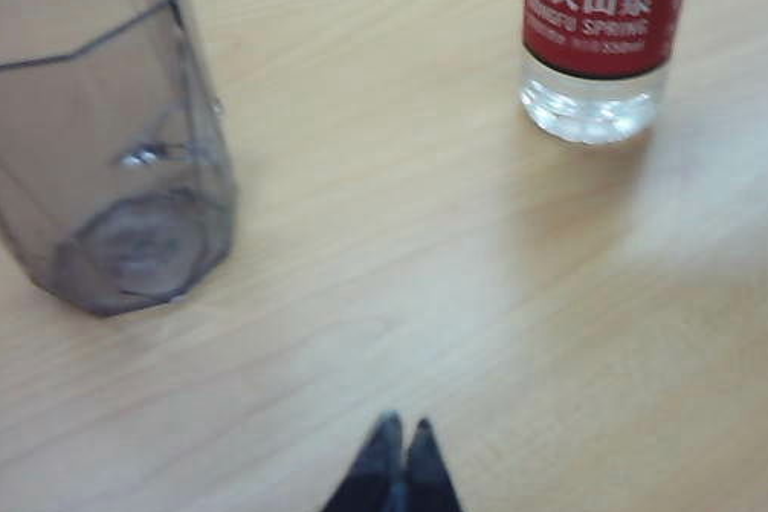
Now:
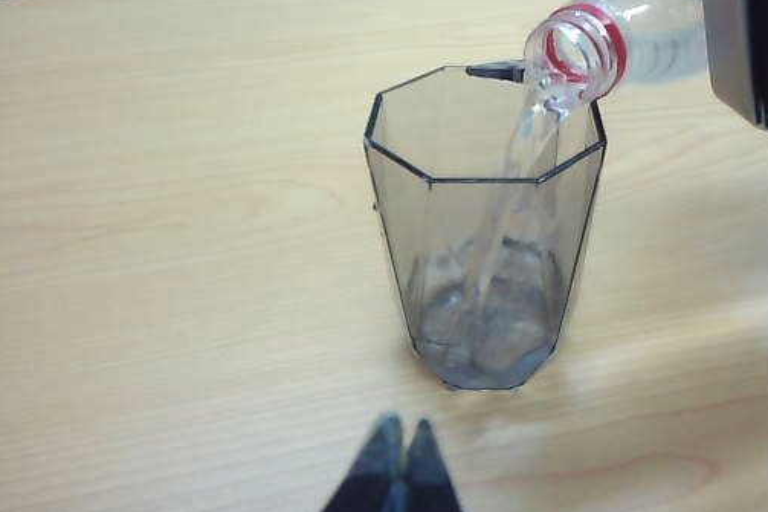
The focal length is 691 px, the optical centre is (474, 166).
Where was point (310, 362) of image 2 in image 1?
out of view
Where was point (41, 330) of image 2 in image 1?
out of view
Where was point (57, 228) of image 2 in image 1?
out of view
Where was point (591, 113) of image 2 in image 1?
out of view
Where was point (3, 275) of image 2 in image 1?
out of view
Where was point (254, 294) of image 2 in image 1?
out of view
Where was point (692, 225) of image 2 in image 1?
[382, 92]
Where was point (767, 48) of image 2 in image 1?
moved
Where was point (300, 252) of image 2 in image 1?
out of view
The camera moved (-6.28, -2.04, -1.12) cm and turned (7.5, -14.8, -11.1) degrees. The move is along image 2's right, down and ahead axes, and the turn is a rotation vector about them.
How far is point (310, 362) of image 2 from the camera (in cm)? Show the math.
Match in image 1: out of view, so can't triangulate
Depth by eye ≈ 27.4 cm
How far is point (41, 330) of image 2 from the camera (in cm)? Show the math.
Match in image 1: out of view, so can't triangulate
Depth by eye ≈ 28.9 cm
